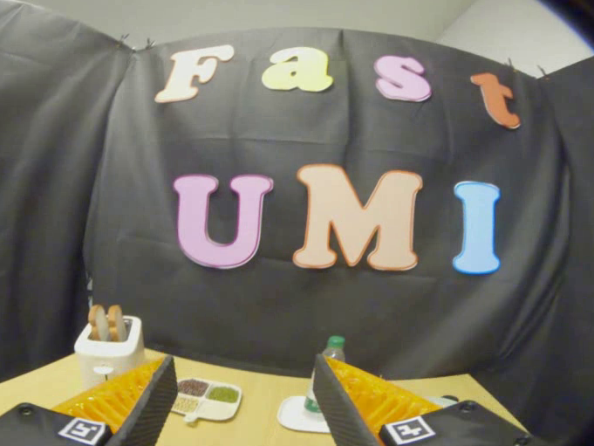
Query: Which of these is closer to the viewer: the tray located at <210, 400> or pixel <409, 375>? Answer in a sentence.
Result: Of the tray located at <210, 400> and pixel <409, 375>, the lower depth value goes to the tray located at <210, 400>.
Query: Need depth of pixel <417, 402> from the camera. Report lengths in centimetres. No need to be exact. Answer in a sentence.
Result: The estimated depth of pixel <417, 402> from the camera is 8 centimetres.
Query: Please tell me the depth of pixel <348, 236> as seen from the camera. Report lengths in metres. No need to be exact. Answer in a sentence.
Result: In camera coordinates, pixel <348, 236> has a depth of 0.76 metres.
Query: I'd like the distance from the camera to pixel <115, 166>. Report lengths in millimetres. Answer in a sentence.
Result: Pixel <115, 166> lies at roughly 855 millimetres from the camera.
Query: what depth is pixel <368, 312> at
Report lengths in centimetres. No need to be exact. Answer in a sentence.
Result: Seen from the camera, pixel <368, 312> lies at a depth of 73 centimetres.
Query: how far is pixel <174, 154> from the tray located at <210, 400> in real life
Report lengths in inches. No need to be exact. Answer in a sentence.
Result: distance from the tray located at <210, 400> to pixel <174, 154> is roughly 32 inches
